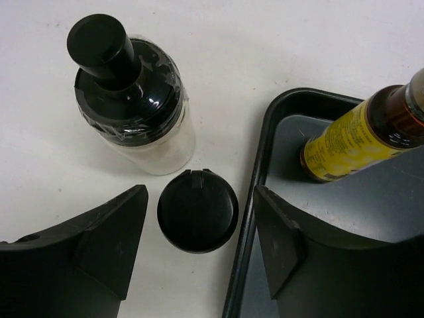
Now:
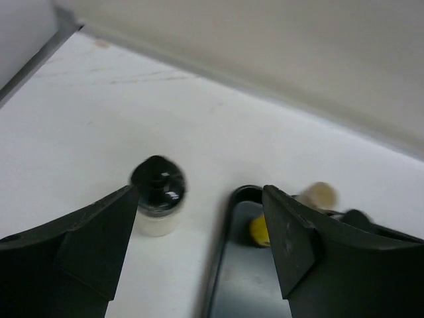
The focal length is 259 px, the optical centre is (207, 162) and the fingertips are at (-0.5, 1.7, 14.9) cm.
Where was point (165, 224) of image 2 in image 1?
[161, 155]
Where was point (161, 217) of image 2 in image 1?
[146, 145]
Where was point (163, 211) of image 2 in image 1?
[140, 133]
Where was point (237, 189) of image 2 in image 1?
[277, 98]
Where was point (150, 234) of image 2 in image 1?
[151, 173]
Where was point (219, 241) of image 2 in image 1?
[252, 179]
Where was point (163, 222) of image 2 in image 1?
[156, 153]
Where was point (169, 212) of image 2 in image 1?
[158, 136]
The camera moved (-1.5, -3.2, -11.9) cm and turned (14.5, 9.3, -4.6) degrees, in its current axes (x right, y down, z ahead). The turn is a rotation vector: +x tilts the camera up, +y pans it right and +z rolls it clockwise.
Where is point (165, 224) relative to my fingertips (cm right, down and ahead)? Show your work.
Match in image 1: (161, 155)
Lens distortion: small
Corrected for the turn = (161, 155) rotated by (-14.5, -9.3, 4.6) degrees = (112, 217)
Parallax in x = 112 − 165 = -53 px
Pixels from centre = 112 − 207 = -95 px
Depth = (focal length × move right − pixels from centre × move ahead) / parallax = (259 × (-1.5) − (-95) × (-11.9)) / (-53) = (-388.5 − 1130.5) / (-53) = -1519 / (-53) = 28.7 cm
Right of the camera = (x − centre x) × depth / focal length = (165 − 207) × 28.7 / 259 = -4.7 cm
Down from the camera = (y − centre y) × depth / focal length = (224 − 162) × 28.7 / 259 = 6.9 cm
From the fingertips = (right, down, depth) − fingertips = (-4.7, 6.9, 28.7) − (-0.5, 1.7, 14.9) = (-4.2, 5.2, 13.8) cm
Is that point where the fingertips would close? no
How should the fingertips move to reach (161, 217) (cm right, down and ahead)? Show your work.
Match in image 1: (146, 145)
Lens distortion: small
Corrected for the turn = (146, 145) rotated by (-14.5, -9.3, 4.6) degrees = (97, 205)
Parallax in x = 97 − 161 = -64 px
Pixels from centre = 97 − 207 = -110 px
Depth = (focal length × move right − pixels from centre × move ahead) / parallax = (259 × (-1.5) − (-110) × (-11.9)) / (-64) = (-388.5 − 1309) / (-64) = -1697.5 / (-64) = 26.5 cm
Right of the camera = (x − centre x) × depth / focal length = (161 − 207) × 26.5 / 259 = -4.7 cm
Down from the camera = (y − centre y) × depth / focal length = (217 − 162) × 26.5 / 259 = 5.6 cm
From the fingertips = (right, down, depth) − fingertips = (-4.7, 5.6, 26.5) − (-0.5, 1.7, 14.9) = (-4.2, 3.9, 11.6) cm
Is that point where the fingertips would close? no
